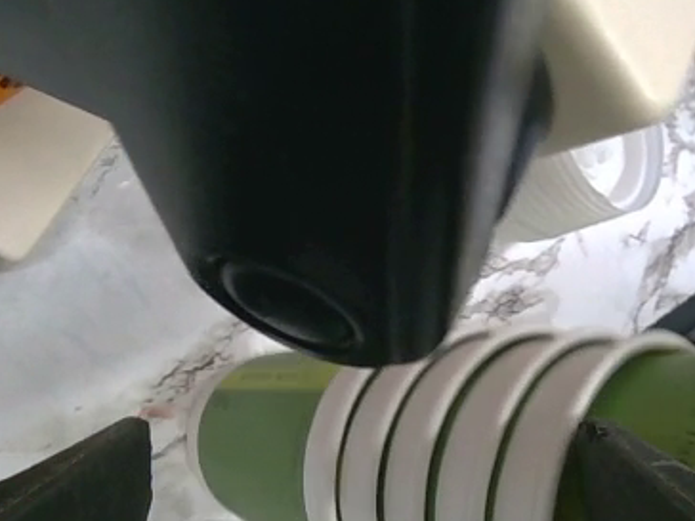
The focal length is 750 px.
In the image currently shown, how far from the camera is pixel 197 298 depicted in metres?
0.292

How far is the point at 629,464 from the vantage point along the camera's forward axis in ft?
0.370

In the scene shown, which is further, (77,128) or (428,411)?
(77,128)

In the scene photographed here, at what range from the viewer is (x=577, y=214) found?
33.5 centimetres

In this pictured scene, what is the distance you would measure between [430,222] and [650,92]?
0.031 metres

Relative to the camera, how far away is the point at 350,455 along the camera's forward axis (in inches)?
7.29

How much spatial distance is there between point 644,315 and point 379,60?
0.493 meters

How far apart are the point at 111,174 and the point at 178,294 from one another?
49 millimetres

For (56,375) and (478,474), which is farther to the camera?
(56,375)

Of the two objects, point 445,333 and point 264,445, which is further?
point 264,445

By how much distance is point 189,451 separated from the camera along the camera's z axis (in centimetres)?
28.1

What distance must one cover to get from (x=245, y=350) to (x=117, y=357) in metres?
0.052

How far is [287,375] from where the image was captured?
244mm

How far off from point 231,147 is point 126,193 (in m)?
0.245

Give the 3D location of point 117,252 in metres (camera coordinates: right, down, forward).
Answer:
(-0.082, -0.002, 0.275)

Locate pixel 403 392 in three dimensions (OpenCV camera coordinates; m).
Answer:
(0.014, 0.033, 0.187)

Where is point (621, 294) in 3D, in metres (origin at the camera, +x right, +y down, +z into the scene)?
(0.176, 0.022, 0.471)

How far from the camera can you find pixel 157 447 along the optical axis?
278 mm

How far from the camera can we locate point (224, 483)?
0.255m

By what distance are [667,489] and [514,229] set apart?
0.906 feet

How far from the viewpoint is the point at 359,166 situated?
43 mm

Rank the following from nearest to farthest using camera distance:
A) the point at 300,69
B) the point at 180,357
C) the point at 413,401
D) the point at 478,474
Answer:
1. the point at 300,69
2. the point at 478,474
3. the point at 413,401
4. the point at 180,357

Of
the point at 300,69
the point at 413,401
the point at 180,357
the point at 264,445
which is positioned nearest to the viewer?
the point at 300,69
